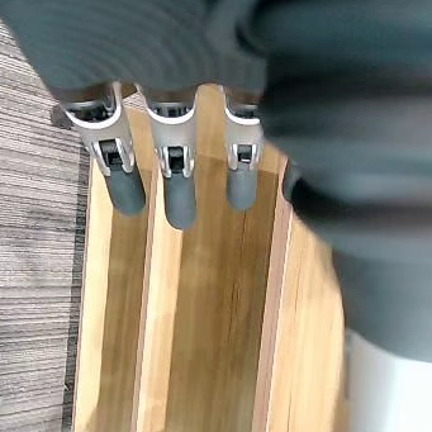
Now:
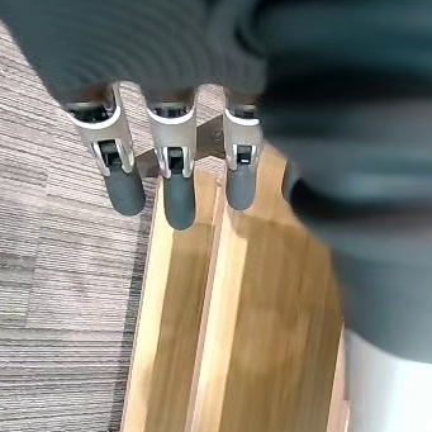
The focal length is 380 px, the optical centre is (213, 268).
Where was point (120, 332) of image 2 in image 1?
[68, 287]
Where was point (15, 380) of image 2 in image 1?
out of view
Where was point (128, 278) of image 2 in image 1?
[71, 231]
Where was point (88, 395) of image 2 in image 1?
[39, 352]
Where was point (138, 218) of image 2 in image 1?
[78, 168]
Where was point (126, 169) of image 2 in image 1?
on the gripper
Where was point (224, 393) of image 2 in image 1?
[172, 330]
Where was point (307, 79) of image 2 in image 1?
on the gripper
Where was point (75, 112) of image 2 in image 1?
on the gripper
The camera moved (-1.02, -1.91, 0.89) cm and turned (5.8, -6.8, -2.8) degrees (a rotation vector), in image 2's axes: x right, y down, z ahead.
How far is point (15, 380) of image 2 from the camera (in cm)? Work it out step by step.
In image 1: out of view, so can't triangulate
Depth: about 50.8 cm
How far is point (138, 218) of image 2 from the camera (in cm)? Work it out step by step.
In image 1: (78, 168)
Lens distortion: small
Corrected for the turn = (78, 168) rotated by (-5.8, 6.8, 2.8) degrees = (133, 206)
Shift in y = 206 - 218 = -12 px
Pixels from centre = 206 - 268 = -62 px
Depth = (focal length * move down - pixels from centre * move ahead) / shift = (380 * (-1.91) - (-62) * 0.89) / (-12) = (-725.8 - (-55.18)) / (-12) = -670.62 / (-12) = 55.9 cm
